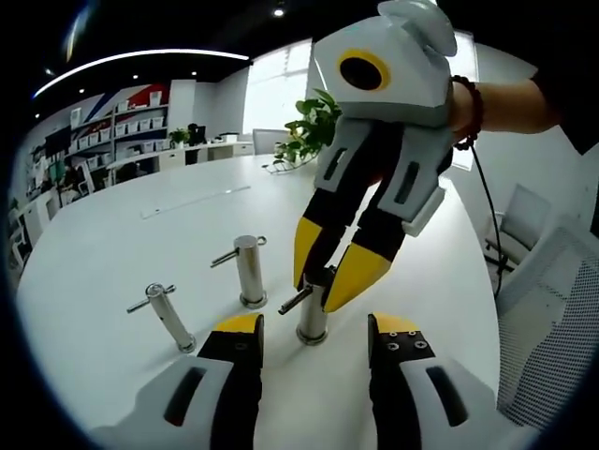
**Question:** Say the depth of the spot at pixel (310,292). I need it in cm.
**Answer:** 11.2 cm

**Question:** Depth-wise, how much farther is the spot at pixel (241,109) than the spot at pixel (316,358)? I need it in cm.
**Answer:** 370.8 cm

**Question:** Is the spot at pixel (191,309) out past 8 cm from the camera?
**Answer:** yep

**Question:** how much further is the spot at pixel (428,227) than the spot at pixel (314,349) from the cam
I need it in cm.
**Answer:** 23.8 cm

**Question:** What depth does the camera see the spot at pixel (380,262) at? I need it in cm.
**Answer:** 9.9 cm

